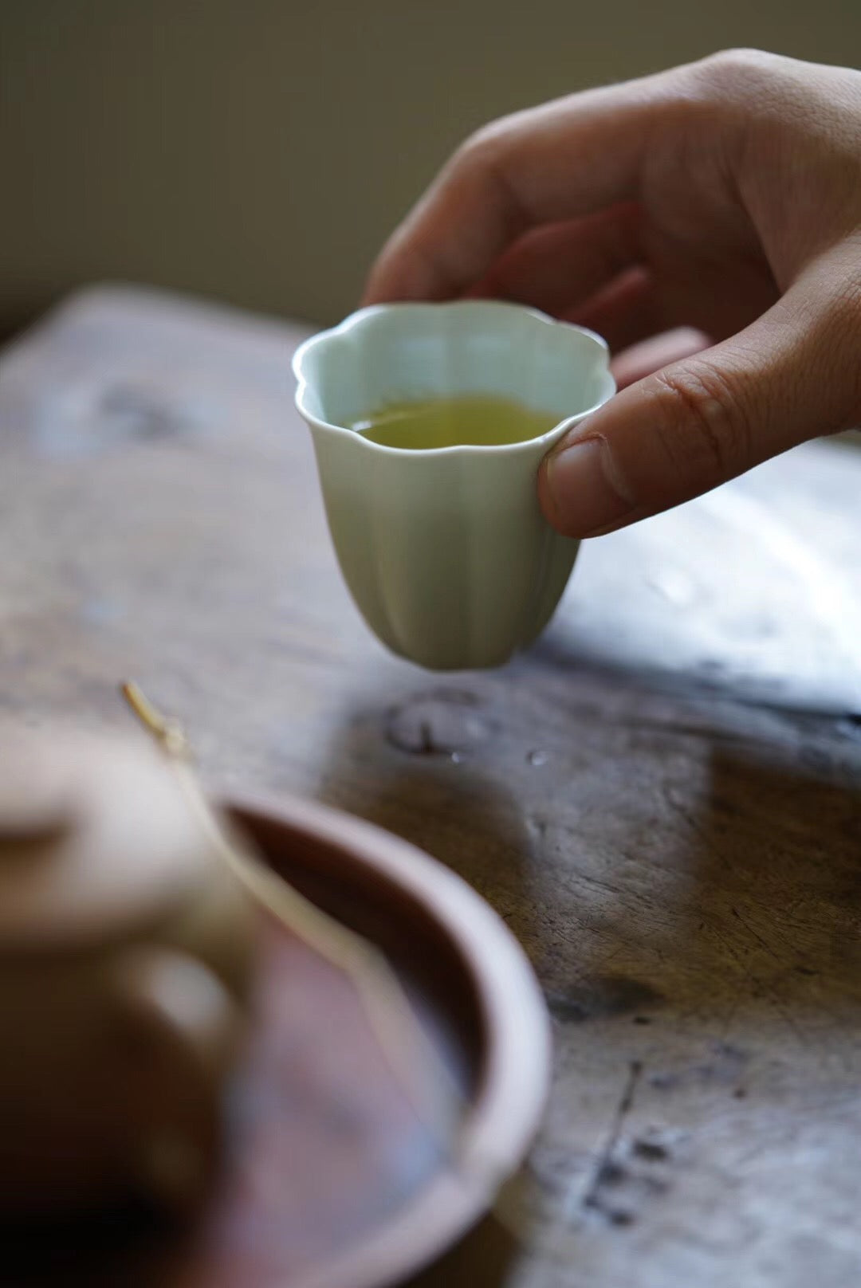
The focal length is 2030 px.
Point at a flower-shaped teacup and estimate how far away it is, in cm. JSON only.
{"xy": [446, 501], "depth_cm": 34.0}
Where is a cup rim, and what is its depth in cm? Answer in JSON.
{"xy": [446, 305], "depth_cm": 38.2}
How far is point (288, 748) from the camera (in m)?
0.366
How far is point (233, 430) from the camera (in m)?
0.465
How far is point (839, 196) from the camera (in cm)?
36.8
